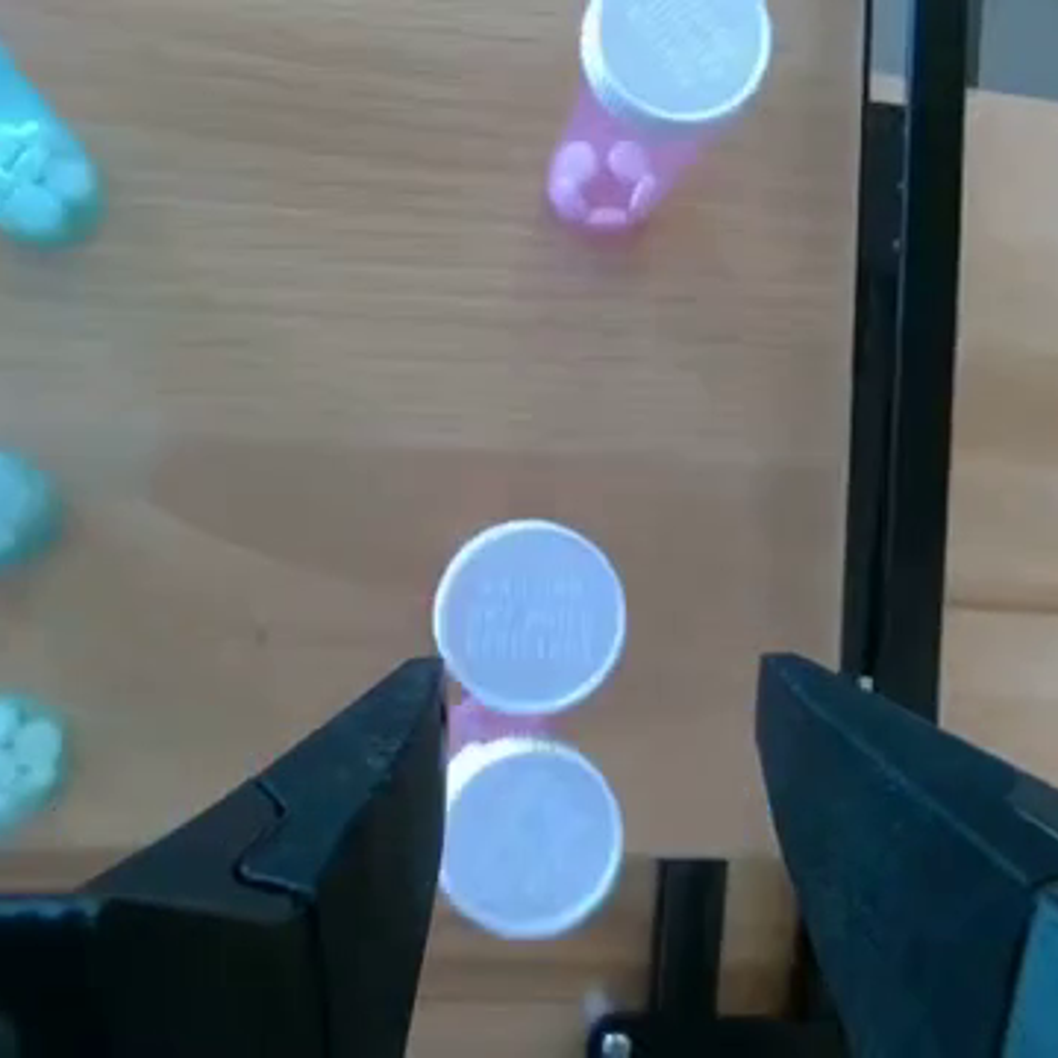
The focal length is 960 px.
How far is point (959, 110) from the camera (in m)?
0.17
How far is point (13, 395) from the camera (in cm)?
18.2
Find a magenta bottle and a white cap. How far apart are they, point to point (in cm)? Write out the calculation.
Magenta bottle: at (674, 54), depth ≈ 13.4 cm
White cap: at (530, 598), depth ≈ 13.2 cm
Gap across the image ≈ 7.9 cm
Depth gap = 13.4 - 13.2 = 0.2 cm
Distance = √(gap across the image² + depth gap²) = √(7.9² + 0.2²) = 7.9 cm
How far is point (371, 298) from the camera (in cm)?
19.1
